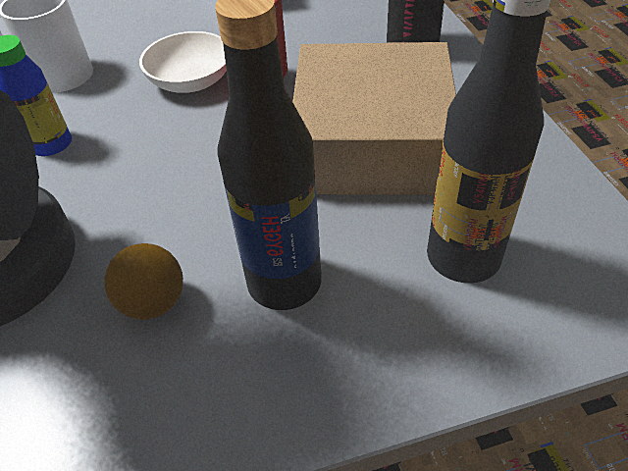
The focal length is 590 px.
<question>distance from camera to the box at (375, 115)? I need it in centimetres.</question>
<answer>50.1</answer>
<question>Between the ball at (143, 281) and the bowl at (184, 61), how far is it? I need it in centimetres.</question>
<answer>35.4</answer>
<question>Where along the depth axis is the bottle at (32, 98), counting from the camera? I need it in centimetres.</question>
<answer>54.1</answer>
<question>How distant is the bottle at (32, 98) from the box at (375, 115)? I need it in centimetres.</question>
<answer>31.4</answer>
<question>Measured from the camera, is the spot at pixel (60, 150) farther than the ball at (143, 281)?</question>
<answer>Yes.</answer>
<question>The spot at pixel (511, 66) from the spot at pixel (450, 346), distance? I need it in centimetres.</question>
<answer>19.9</answer>
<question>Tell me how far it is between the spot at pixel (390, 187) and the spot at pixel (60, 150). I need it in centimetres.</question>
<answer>33.1</answer>
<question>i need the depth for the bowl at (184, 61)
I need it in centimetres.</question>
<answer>67.8</answer>
